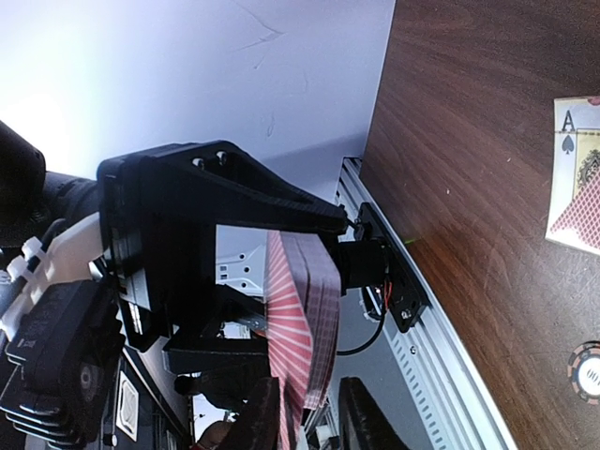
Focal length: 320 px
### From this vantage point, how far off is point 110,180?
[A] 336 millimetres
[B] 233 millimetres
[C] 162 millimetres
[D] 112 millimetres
D

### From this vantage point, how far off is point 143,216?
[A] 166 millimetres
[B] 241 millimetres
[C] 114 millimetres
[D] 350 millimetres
C

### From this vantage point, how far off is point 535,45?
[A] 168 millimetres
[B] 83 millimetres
A

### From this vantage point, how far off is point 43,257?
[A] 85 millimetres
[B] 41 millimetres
A

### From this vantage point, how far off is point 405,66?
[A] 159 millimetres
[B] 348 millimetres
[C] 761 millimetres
B

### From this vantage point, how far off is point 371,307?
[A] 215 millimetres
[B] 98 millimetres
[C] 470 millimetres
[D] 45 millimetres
C

